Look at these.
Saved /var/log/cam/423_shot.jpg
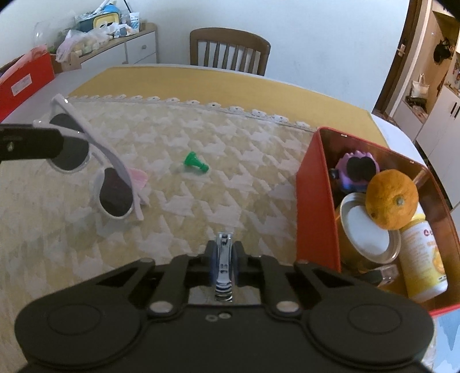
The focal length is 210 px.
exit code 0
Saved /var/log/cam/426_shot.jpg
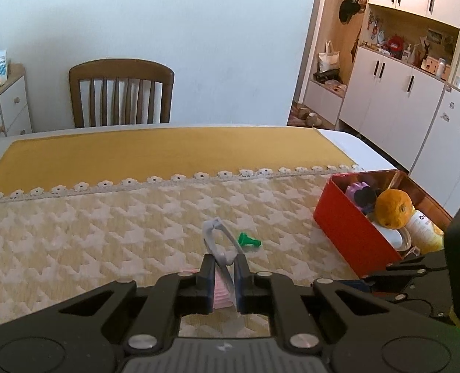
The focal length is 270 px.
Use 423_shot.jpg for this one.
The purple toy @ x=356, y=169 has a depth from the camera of 18 cm.
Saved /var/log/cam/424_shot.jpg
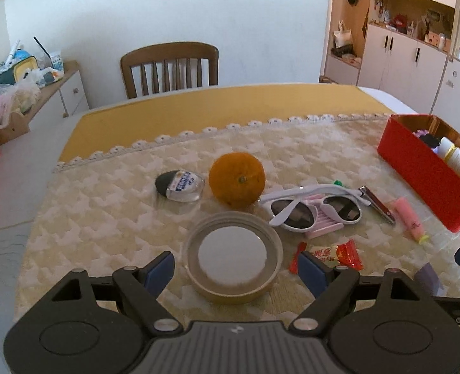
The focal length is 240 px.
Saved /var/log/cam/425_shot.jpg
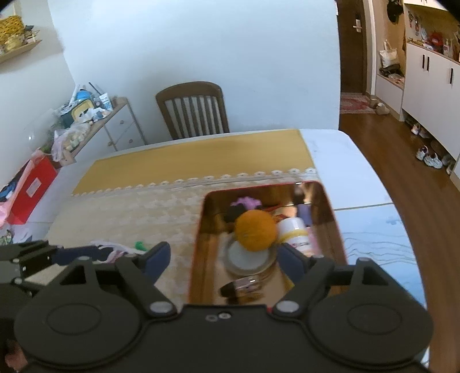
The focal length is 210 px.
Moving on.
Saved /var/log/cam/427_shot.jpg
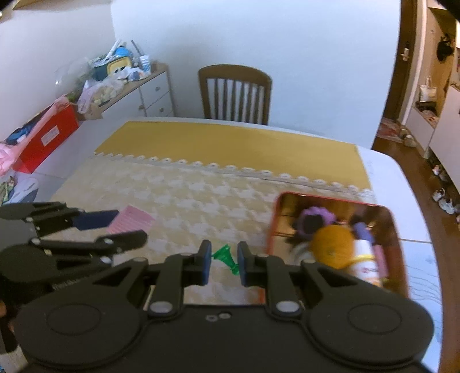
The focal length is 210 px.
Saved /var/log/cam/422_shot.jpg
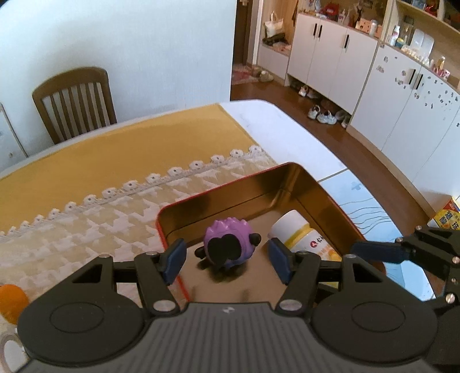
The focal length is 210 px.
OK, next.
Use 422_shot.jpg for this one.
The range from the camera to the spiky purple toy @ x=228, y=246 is 19 cm.
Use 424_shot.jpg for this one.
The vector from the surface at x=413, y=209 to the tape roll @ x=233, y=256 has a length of 23 cm.
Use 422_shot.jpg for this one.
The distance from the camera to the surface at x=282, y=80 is 233 cm.
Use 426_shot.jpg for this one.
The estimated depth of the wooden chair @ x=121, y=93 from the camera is 104 cm.
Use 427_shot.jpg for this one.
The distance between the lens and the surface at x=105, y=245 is 14 cm.
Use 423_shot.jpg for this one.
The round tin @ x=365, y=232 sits 16 cm from the camera.
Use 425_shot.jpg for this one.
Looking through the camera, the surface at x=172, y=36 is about 88 cm away.
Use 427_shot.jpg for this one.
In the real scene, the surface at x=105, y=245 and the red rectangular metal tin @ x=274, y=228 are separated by 18 cm, point to point.
